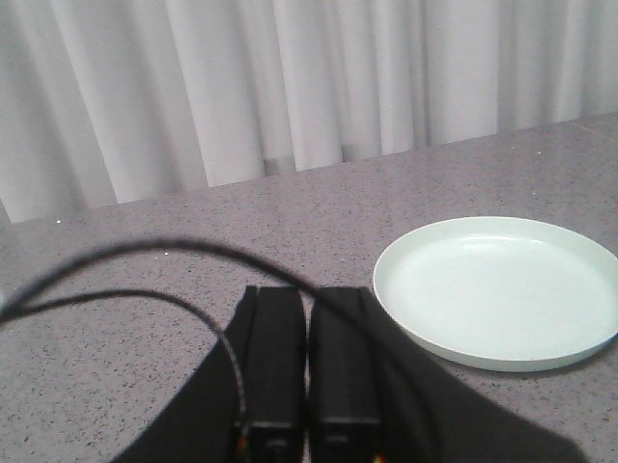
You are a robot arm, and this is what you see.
What is the depth value of the surface at <368, 422>?
About 7.7 cm.
What depth does the camera see the surface at <434, 203> at?
About 54.3 cm.
Work out which of the surface at <216, 366> and the surface at <415, 191> is closer to the camera.
The surface at <216, 366>.
